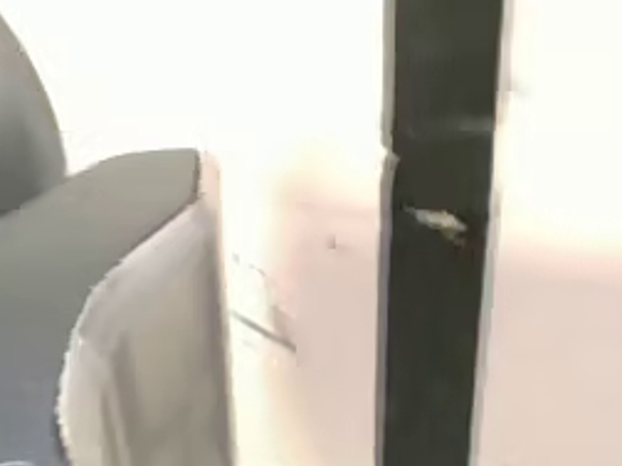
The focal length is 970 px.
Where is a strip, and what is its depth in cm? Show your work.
Location: (443, 102)
Edges: (386, 118), (494, 122)
Apparent span = sqrt((494 - 386)^2 + (122 - 118)^2) = 108 px
Physical span: about 1.9 cm
Distance from the camera = focal length * physical span / apparent span = 970 * 1.9 / 108 = 17.1 cm
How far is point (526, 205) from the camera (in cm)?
17.7
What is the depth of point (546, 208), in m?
0.18
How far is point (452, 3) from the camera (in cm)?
16.4
